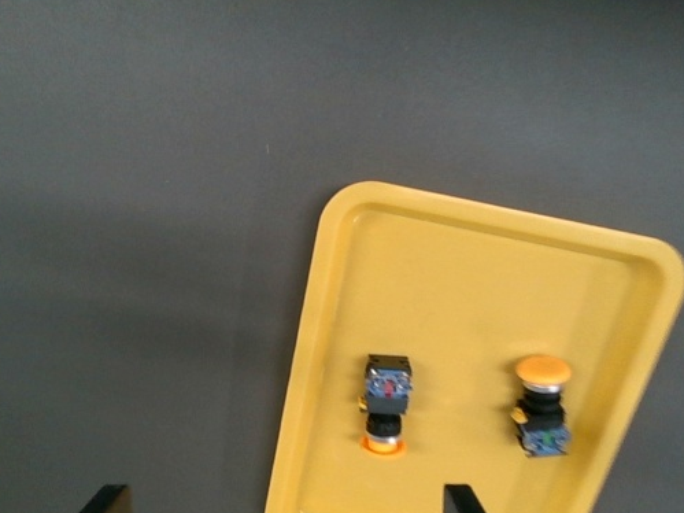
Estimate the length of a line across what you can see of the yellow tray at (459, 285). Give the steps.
Real size ≈ 26.5 cm
Opposite edges: (293, 360), (626, 427)
Size in the image = √((626 - 293)² + (427 - 360)²) = 340 px
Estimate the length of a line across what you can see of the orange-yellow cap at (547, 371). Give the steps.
Real size ≈ 3.9 cm
Opposite edges: (516, 371), (570, 371)
Size in the image = 570 - 516 = 54 px
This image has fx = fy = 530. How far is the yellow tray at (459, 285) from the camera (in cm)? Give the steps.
Distance from the camera = focal length · real size / size in the image = 530 · 26.5 / 340 = 41.3 cm
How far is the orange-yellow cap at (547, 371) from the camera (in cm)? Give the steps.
Distance from the camera = focal length · real size / size in the image = 530 · 3.9 / 54 = 38.3 cm
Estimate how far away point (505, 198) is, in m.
0.392
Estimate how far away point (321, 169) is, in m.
0.396
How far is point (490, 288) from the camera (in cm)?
41.2
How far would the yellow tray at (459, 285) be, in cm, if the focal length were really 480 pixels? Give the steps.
Distance from the camera = focal length · real size / size in the image = 480 · 26.5 / 340 = 37.4 cm
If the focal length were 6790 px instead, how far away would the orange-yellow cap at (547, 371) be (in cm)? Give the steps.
Distance from the camera = focal length · real size / size in the image = 6790 · 3.9 / 54 = 490.4 cm
